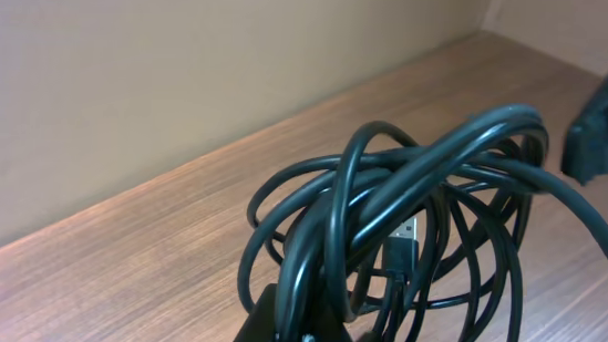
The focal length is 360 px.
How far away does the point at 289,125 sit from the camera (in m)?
0.68

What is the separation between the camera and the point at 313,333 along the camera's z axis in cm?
6.7

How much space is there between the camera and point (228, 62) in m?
0.58

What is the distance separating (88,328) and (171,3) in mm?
435

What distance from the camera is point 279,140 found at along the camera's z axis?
2.133ft

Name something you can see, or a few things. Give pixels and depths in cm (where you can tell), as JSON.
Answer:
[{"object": "wall", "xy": [164, 76], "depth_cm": 53.5}, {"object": "silvery plug", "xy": [405, 234]}]

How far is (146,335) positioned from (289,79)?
469 millimetres

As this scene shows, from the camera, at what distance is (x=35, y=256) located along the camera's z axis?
1.694 feet

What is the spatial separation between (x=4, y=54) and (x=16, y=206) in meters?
0.23

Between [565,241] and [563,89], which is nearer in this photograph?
[565,241]

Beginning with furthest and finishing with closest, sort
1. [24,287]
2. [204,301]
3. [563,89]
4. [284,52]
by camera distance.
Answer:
[563,89] > [284,52] > [24,287] > [204,301]

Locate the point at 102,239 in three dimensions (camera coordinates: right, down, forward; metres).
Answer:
(-0.303, 0.103, 0.528)

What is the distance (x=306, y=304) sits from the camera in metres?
0.08

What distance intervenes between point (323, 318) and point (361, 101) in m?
0.67

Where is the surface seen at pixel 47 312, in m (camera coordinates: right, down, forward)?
(-0.336, 0.185, 0.455)

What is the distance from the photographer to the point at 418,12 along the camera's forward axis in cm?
73.9

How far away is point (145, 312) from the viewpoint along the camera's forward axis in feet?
1.47

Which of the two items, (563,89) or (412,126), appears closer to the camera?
(412,126)
